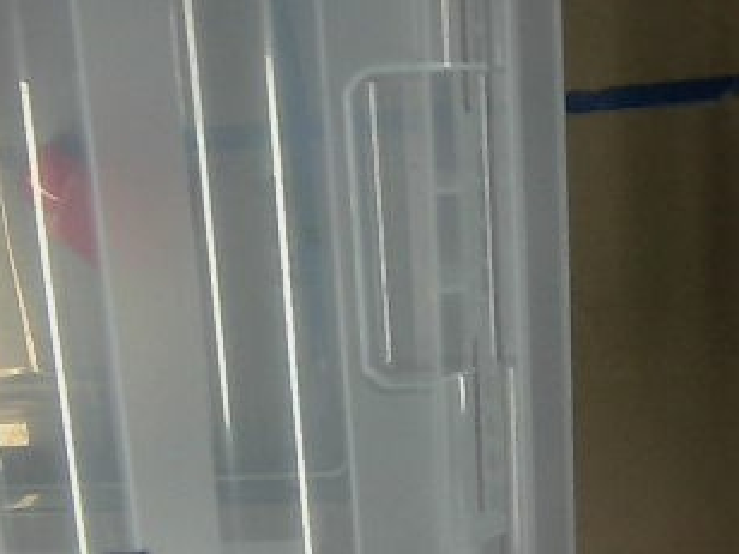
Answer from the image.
Q: What depth does the camera see the surface at 545,526 at?
[A] 31.1 cm
[B] 46.2 cm
A: [A] 31.1 cm
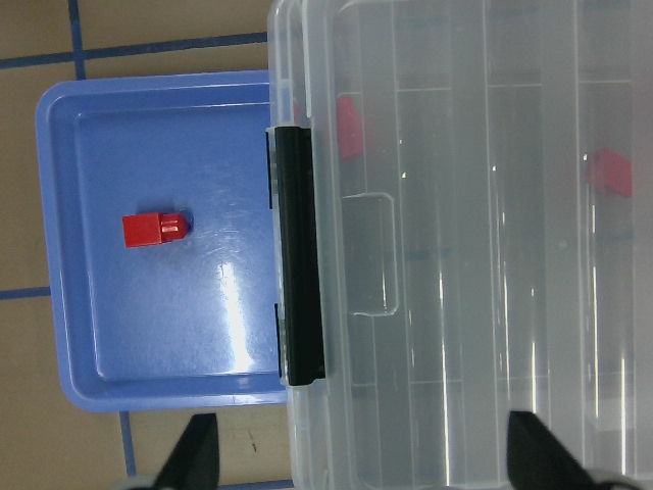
Q: What depth does the camera see the surface at 228,342 at?
[A] 50.4 cm
[B] 77.2 cm
[C] 181.4 cm
[D] 118.4 cm
A: [A] 50.4 cm
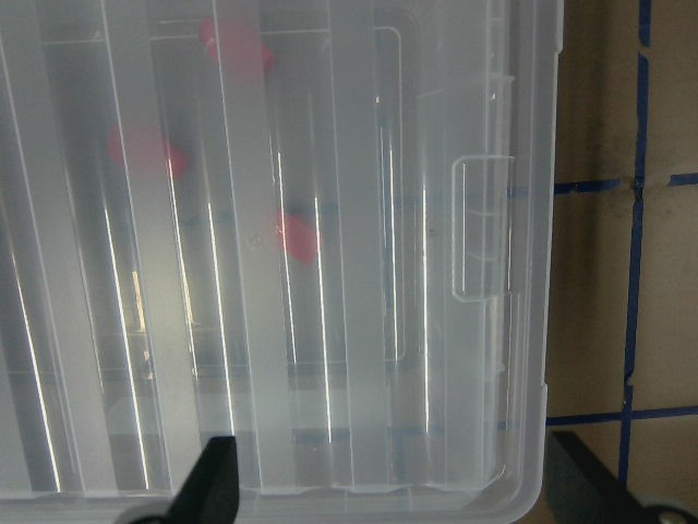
Q: What depth does the camera see the surface at 581,152 at?
[A] 46.7 cm
[B] 27.6 cm
A: [A] 46.7 cm
